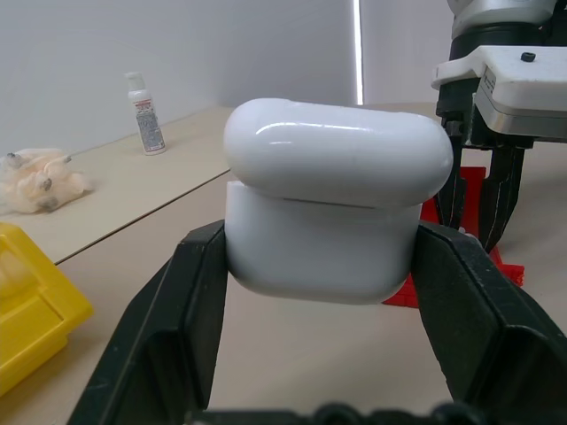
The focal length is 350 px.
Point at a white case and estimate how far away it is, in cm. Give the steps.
Pixel: (331, 218)
Opposite edges: (320, 301), (342, 106)
Apparent size = sqrt((342 - 320)**2 + (301 - 106)**2) = 196 px
Actual size ~ 4.9 cm
Depth = focal length * actual size / apparent size = 350 * 4.9 / 196 = 8.8 cm
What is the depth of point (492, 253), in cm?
21.5
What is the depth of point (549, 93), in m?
0.126
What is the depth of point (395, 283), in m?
0.089
